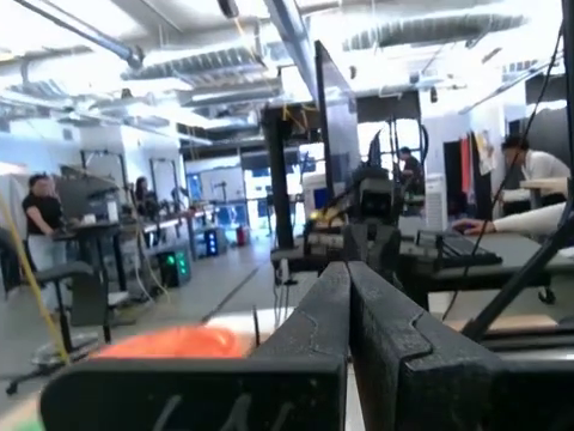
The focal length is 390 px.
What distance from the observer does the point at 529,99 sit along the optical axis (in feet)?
15.948

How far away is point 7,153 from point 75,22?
100.34 inches

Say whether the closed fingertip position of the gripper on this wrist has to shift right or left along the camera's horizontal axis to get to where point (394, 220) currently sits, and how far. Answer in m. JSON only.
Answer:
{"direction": "right", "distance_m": 0.132}

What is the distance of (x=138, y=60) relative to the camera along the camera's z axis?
4.161 m

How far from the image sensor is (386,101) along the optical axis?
526.8 cm

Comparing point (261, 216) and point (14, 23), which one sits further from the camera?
point (261, 216)

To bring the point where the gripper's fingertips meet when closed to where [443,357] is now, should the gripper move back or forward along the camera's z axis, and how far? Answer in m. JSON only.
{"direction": "back", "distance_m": 0.052}

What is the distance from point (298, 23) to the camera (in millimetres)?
3448

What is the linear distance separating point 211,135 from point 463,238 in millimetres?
4781

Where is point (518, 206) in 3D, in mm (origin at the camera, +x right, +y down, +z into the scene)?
(2031, -80, 3255)

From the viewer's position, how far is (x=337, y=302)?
3.11 inches

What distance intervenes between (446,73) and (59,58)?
4.718 metres

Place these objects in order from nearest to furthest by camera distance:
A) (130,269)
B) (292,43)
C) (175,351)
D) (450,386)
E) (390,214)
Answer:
(450,386) < (175,351) < (390,214) < (292,43) < (130,269)

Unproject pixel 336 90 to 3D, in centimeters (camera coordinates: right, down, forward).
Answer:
(15.0, -37.3, 115.1)

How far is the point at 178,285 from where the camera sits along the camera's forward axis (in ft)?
15.941

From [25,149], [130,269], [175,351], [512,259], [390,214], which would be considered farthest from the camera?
[25,149]

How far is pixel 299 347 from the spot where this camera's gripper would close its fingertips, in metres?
0.049

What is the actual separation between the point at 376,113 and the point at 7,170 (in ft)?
15.900

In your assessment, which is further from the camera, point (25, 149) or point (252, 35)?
point (25, 149)

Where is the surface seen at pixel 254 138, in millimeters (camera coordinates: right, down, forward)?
(-454, -1086, 5505)

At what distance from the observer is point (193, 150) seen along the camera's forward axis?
5.503 meters

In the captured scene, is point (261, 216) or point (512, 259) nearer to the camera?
point (512, 259)

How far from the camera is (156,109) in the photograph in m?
5.350

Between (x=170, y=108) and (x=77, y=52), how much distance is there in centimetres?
128.8

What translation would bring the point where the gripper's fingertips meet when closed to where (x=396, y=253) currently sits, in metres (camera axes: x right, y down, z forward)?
(0.121, 0.027, 0.371)

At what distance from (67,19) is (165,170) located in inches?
88.69

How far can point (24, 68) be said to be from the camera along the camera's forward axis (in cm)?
435.2
